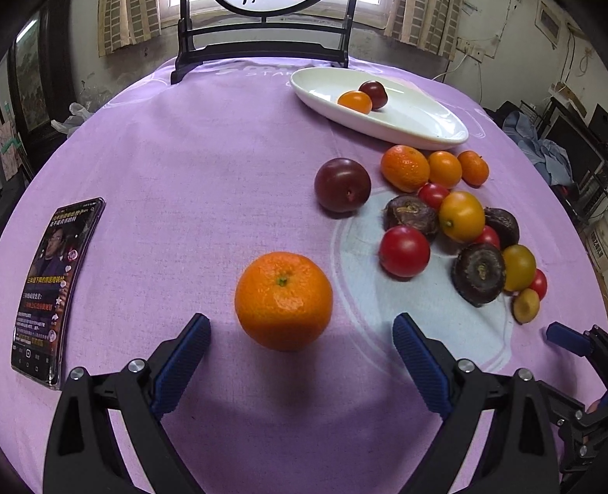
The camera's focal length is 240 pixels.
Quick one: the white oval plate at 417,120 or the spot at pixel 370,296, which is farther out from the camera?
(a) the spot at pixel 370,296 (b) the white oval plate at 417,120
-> (b)
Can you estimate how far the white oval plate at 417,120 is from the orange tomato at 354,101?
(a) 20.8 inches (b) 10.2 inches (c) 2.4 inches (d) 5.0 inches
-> (d)
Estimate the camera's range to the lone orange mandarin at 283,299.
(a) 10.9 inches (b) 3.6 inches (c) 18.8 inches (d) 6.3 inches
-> (b)
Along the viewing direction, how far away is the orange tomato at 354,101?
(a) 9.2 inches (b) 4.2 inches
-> (a)
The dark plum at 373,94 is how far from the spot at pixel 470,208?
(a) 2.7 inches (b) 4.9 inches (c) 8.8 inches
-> (c)
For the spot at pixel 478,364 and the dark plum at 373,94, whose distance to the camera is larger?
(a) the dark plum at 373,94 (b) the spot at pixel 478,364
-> (a)
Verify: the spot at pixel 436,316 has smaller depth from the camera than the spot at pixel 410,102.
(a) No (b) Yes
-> (b)
